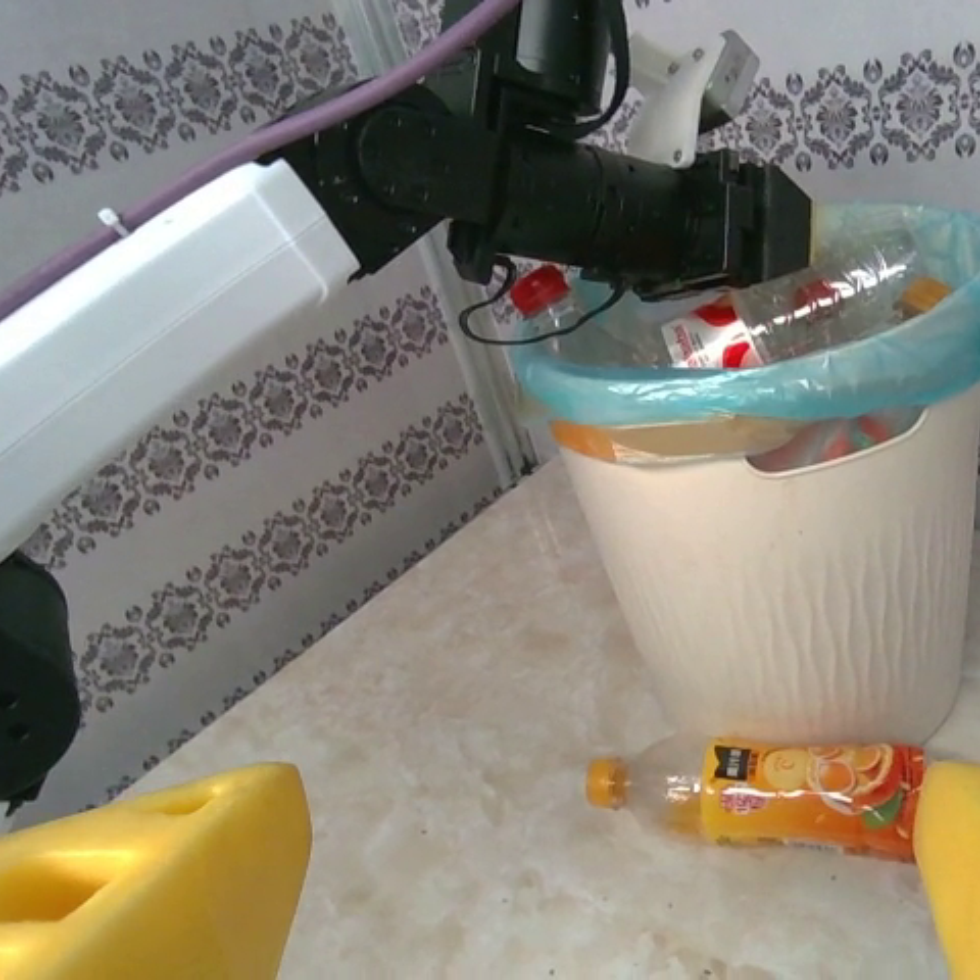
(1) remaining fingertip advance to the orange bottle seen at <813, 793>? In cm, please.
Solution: It's 25.9 cm.
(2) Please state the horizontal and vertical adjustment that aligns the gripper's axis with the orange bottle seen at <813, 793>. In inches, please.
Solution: The in-plane displacement from the gripper axis to the orange bottle seen at <813, 793> amounts to 4.5 in right and 10.5 in down.
